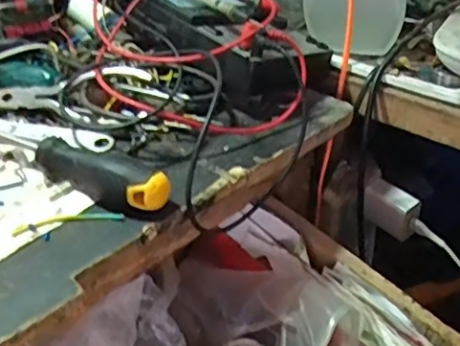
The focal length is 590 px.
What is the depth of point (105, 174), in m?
0.366
